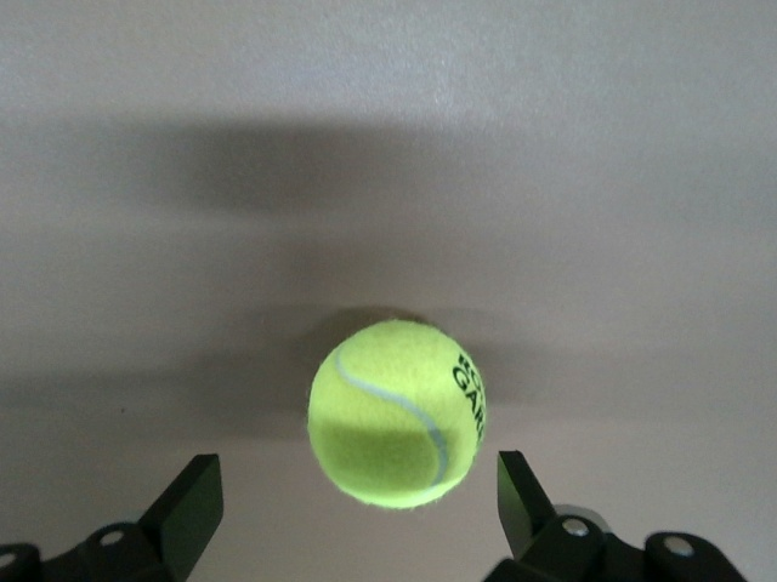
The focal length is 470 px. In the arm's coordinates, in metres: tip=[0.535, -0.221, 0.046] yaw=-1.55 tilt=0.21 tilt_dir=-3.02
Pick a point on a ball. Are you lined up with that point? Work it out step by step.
Ball: pixel (397, 414)
Where the gripper would land: (360, 463)
Error right in the picture ≈ 0.013 m
Error up in the picture ≈ 0.026 m
Picture right, in the arm's axes = (cos(yaw), sin(yaw)) = (cos(-1.55), sin(-1.55)) = (0.021, -1.000)
Picture up, in the arm's axes = (-sin(yaw), cos(yaw)) = (1.000, 0.021)
Move = error right × picture right + error up × picture up = 0.013 × (0.021, -1.000) + 0.026 × (1.000, 0.021) = (0.026, -0.012) m
Goal = tip + move = (0.535, -0.221) + (0.026, -0.012) = (0.561, -0.233) m
Length of the move = √(0.026² + (-0.012)²) = 0.029 m
Lined up (within 0.02 m)? 0.029 ≥ 0.02, so no
